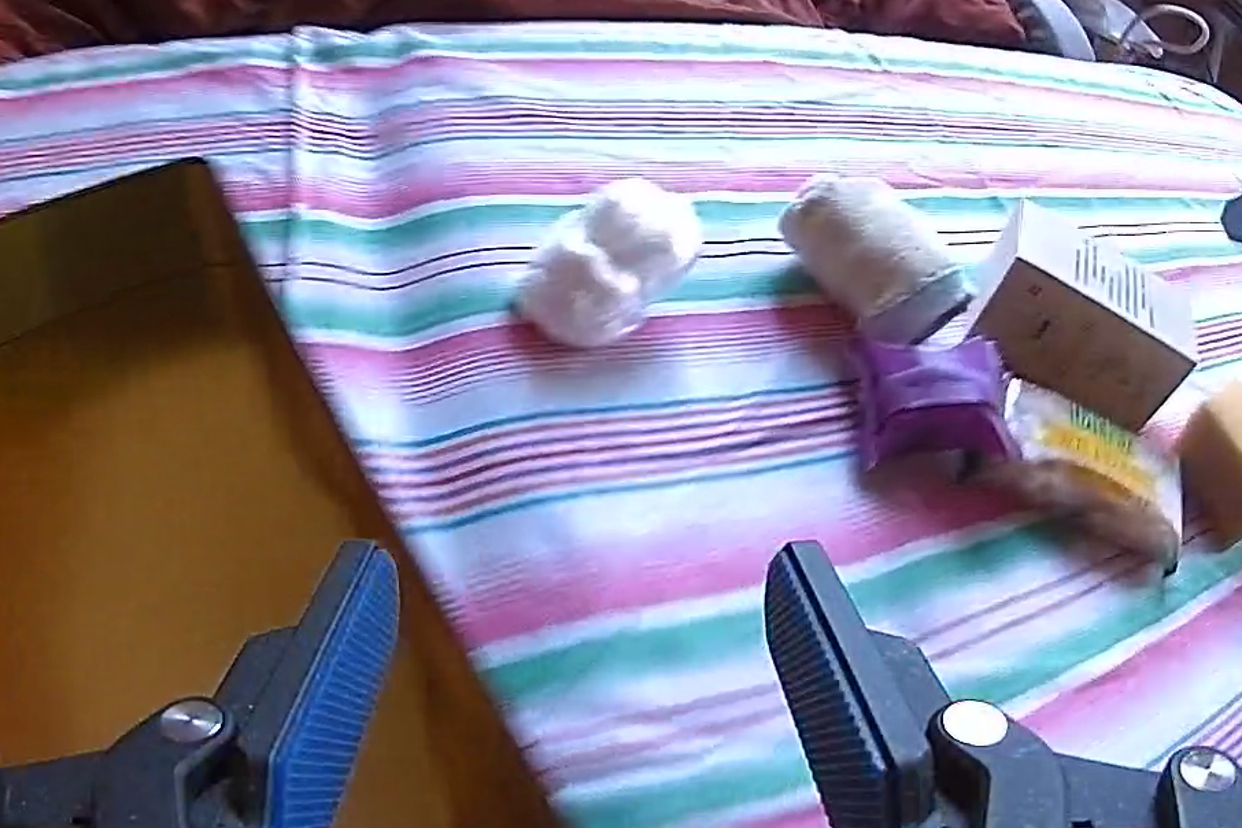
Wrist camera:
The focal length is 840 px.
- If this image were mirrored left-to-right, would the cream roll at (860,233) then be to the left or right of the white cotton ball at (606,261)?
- left
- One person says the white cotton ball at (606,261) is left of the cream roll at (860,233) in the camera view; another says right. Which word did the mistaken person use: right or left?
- right
